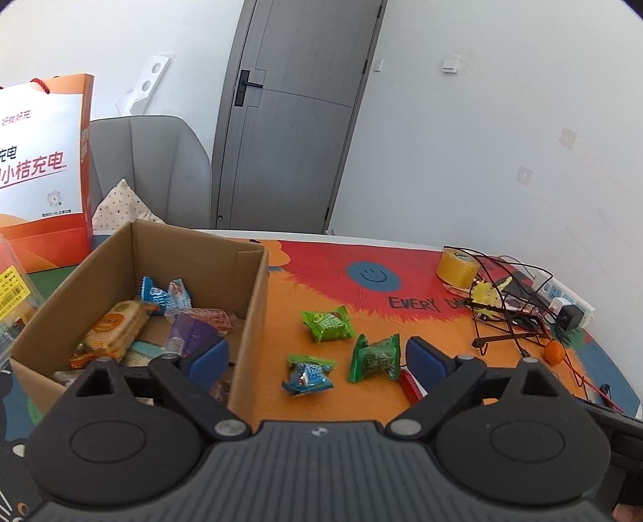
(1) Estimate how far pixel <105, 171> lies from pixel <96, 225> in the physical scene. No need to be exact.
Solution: 16 centimeters.
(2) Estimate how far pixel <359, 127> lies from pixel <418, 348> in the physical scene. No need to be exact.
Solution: 193 centimeters.
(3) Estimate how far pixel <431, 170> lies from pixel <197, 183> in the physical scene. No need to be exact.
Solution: 93 centimeters.
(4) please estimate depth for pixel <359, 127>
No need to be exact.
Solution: 178 centimeters.
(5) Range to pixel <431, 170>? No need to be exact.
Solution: 117 centimeters.
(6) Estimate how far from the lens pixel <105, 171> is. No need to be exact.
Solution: 65 centimeters.
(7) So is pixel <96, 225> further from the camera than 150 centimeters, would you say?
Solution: No.
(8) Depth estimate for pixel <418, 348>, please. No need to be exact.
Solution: 12 centimeters.
